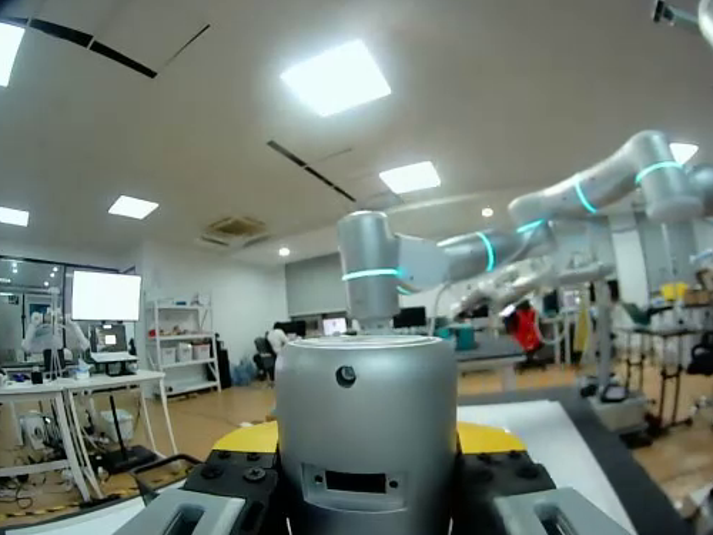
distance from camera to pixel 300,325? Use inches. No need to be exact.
Depth: 221 in.
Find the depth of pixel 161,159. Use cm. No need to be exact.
Pixel 161,159 sits about 237 cm away.
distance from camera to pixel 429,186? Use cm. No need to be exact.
Close to 369 cm.
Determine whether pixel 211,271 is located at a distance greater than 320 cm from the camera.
yep
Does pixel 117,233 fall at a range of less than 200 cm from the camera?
nope
